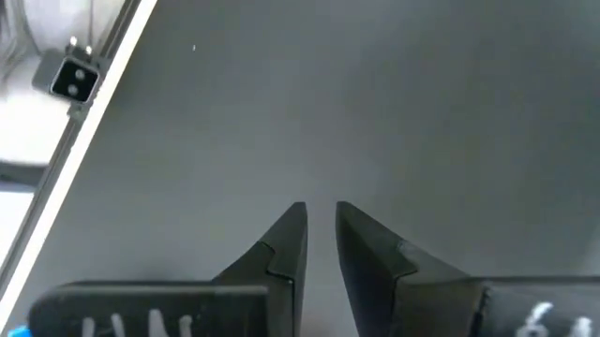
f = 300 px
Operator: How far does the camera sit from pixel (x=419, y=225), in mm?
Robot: 298
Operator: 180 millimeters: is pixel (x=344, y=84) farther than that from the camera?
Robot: Yes.
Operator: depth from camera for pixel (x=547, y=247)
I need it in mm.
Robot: 282
